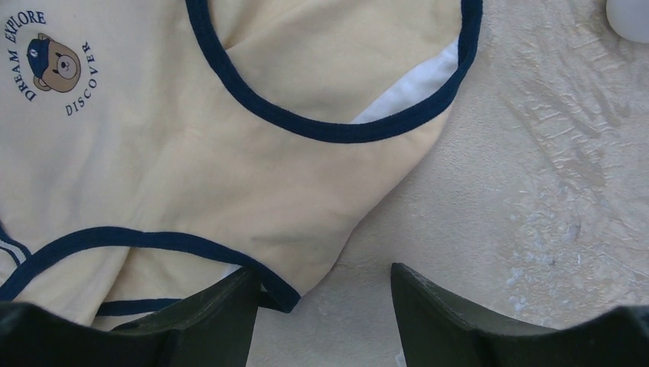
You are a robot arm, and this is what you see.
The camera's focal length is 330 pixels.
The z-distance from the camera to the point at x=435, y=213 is 15 cm.
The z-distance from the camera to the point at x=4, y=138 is 14 cm.
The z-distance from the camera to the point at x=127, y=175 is 14 cm.
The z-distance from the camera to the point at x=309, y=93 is 14 cm.
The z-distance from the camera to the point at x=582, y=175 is 15 cm.
